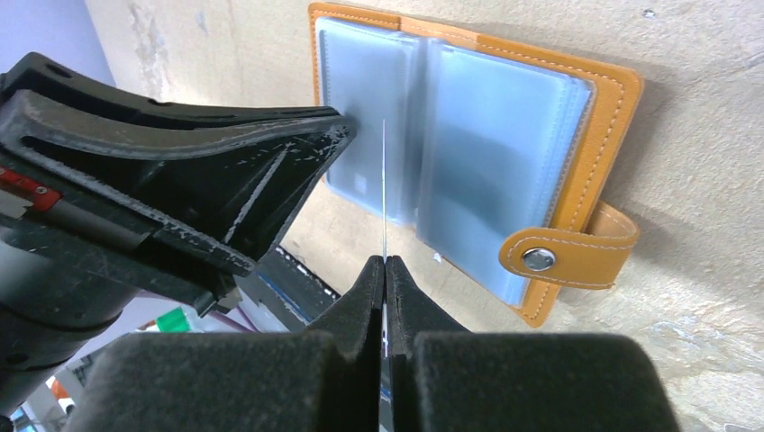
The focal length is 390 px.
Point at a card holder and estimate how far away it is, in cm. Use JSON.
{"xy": [502, 150], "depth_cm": 14.0}
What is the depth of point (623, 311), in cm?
14.9
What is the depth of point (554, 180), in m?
0.131
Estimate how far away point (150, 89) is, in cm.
45.0
